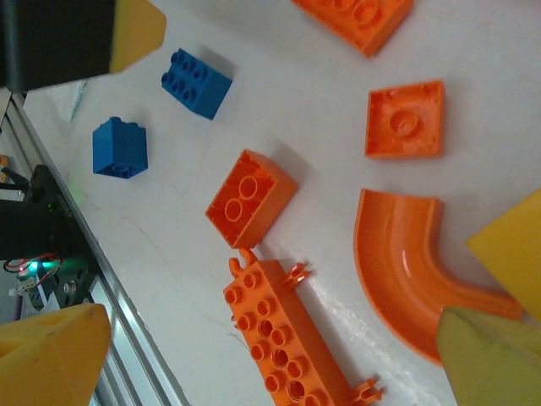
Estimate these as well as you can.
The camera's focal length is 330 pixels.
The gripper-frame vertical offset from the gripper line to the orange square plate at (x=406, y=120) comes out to 1.5 in up.
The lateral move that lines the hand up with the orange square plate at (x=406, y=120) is 2.4 in to the right.
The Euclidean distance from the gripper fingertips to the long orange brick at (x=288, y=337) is 3.0 in.
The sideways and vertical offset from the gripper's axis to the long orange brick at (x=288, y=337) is 0.3 in to the right and 2.3 in down.
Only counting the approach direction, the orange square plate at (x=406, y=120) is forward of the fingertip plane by 3.3 in.
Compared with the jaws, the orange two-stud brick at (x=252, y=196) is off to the left.
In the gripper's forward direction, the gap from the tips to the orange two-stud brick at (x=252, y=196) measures 3.7 in.
